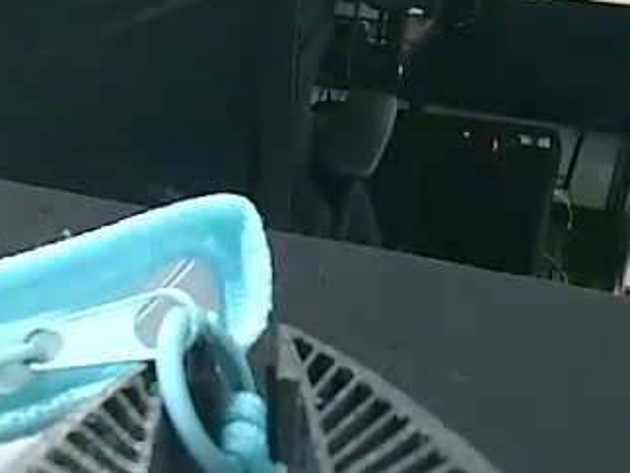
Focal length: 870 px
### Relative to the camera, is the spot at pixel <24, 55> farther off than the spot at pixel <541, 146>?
no

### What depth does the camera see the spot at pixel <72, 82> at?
Close to 73.7 cm.

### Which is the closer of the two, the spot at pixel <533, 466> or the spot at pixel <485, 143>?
Closer: the spot at pixel <533, 466>

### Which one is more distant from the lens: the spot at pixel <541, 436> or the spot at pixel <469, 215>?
The spot at pixel <469, 215> is further.

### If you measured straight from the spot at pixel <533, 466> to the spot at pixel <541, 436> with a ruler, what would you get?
Looks like 1.8 cm.

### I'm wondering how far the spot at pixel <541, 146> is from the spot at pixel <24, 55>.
It comes to 91.4 cm.

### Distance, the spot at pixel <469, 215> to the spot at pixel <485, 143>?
approx 13.4 cm

